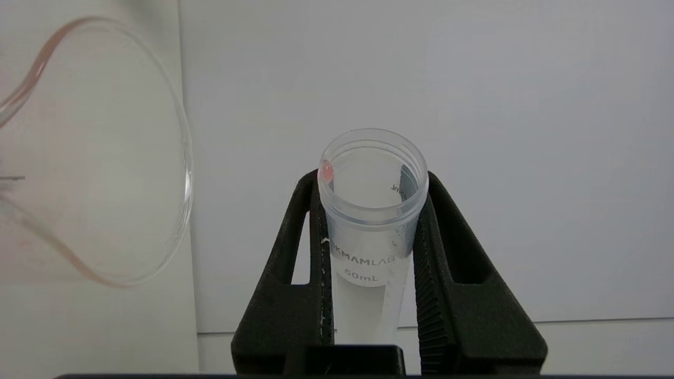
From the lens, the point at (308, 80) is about 369 millimetres away.
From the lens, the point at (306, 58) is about 368 millimetres away.
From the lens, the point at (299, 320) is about 101 millimetres away.
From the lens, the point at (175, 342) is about 326 millimetres away.
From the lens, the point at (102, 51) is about 247 millimetres away.
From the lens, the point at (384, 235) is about 140 millimetres away.
